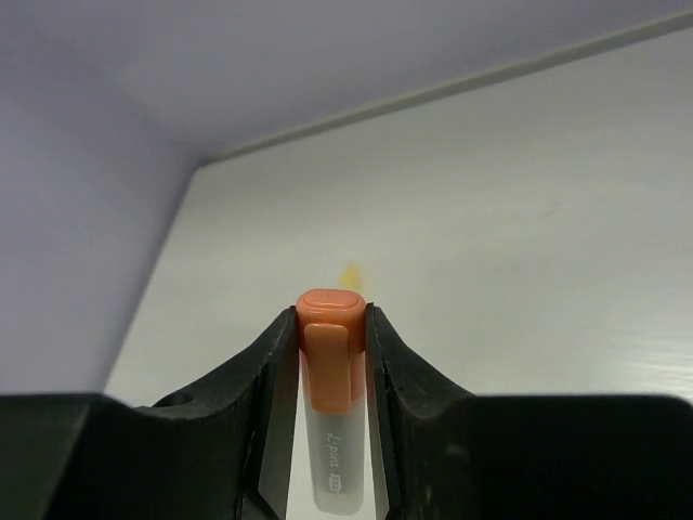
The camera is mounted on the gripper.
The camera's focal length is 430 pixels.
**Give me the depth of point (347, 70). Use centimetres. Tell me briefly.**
Point (347, 70) is at a depth of 58.7cm.

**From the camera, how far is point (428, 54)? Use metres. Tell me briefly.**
From the viewpoint of this photo, point (428, 54) is 0.536m away.

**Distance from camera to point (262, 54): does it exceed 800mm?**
nope

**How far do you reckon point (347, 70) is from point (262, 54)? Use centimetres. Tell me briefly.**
Point (347, 70) and point (262, 54) are 12.1cm apart.

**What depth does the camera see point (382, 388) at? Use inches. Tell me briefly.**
From the lens, point (382, 388) is about 3.3in away.

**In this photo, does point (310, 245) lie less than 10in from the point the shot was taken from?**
nope

